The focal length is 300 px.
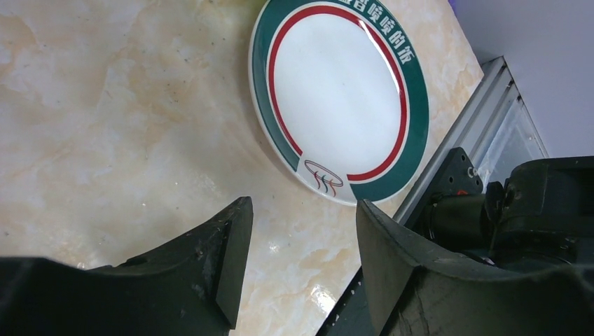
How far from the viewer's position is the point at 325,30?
274mm

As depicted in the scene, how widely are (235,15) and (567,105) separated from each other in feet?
1.69

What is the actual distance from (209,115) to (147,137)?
4.4cm

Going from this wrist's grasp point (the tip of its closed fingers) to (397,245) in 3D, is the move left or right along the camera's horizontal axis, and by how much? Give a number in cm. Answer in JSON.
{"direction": "right", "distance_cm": 2.8}

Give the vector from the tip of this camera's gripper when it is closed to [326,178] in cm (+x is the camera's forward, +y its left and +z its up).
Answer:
(9.8, -2.0, 1.1)

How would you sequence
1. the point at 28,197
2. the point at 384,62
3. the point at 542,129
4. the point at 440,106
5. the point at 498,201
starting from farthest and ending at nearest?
the point at 542,129
the point at 440,106
the point at 384,62
the point at 498,201
the point at 28,197

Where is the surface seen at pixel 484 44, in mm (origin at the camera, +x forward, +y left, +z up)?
(478, -291, 197)

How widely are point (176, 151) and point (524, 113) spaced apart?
0.54 meters

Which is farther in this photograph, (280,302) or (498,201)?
(498,201)

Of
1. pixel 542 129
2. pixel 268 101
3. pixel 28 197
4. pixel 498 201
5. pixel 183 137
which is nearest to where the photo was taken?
pixel 28 197

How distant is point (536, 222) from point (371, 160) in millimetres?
133

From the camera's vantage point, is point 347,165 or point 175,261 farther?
point 347,165

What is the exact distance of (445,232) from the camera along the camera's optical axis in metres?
0.30

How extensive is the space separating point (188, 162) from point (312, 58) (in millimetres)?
140

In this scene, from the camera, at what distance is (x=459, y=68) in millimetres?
405

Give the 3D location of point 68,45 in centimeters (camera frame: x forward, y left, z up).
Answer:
(17.4, 13.5, 7.1)

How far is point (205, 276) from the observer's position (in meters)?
0.08

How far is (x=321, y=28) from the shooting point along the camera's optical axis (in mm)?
271

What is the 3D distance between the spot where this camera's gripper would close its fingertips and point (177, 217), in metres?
0.09

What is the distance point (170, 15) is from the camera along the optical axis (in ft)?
0.68

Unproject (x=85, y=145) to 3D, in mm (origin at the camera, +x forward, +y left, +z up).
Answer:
(173, 125, 13)

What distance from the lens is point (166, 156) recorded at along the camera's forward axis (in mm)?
196

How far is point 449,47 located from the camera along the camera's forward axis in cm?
39.6

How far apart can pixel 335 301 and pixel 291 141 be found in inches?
5.51

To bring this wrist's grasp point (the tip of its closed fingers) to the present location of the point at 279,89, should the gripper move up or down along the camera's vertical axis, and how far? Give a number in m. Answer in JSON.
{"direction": "up", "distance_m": 0.082}

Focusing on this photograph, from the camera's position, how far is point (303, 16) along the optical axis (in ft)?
0.84

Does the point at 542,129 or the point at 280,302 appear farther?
the point at 542,129
